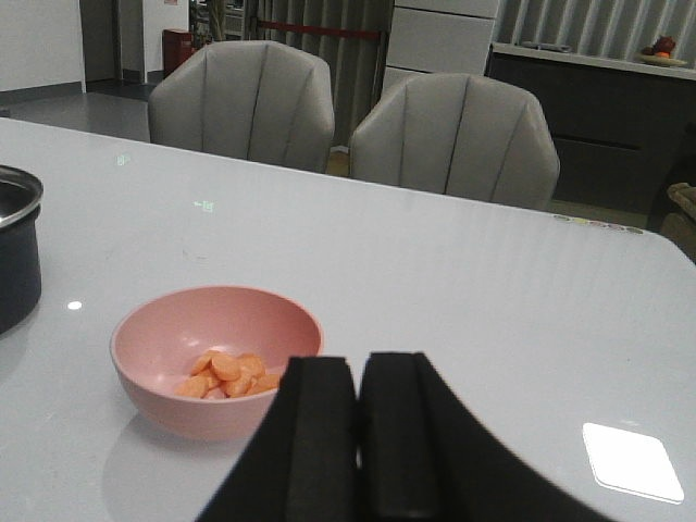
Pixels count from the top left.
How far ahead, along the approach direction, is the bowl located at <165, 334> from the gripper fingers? Approx. 24.1 cm.
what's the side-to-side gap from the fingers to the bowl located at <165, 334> 13.3 cm to the left.
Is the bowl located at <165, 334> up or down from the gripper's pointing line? Down.
